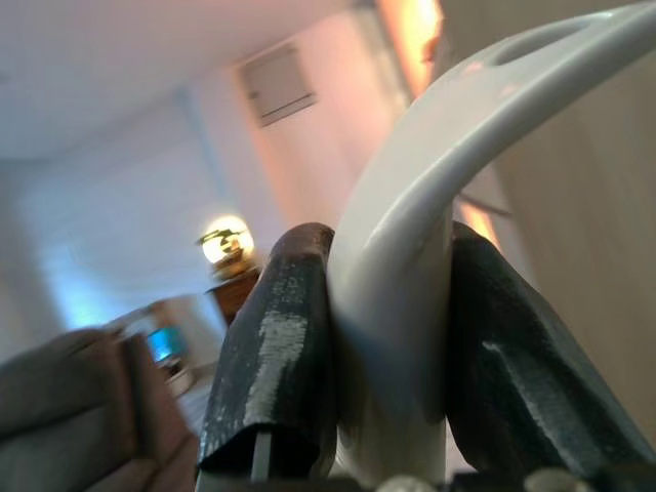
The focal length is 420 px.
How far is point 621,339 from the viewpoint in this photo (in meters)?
0.945

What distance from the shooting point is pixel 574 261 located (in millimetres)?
934

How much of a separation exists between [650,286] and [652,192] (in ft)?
0.683

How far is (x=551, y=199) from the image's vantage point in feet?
3.011

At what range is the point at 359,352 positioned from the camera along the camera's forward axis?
2.50 inches

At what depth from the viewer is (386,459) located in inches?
2.87

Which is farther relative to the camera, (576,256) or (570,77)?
(576,256)

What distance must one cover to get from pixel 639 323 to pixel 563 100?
111.2 cm

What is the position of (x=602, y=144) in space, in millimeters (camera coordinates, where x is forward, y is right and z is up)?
(879, 583, 203)

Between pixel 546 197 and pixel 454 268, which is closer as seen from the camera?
pixel 454 268

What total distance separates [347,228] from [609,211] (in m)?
1.036

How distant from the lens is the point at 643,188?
2.882 ft

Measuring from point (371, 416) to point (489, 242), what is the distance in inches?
1.43

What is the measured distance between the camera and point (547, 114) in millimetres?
64

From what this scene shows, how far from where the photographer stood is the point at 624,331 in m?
0.940

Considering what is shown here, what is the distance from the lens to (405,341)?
62 millimetres

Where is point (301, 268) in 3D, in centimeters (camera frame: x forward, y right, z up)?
(6.7, -0.4, -0.5)

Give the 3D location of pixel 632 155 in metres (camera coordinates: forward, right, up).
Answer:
(0.872, 0.643, 0.177)

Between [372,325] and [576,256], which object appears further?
[576,256]

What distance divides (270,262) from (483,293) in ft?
0.120
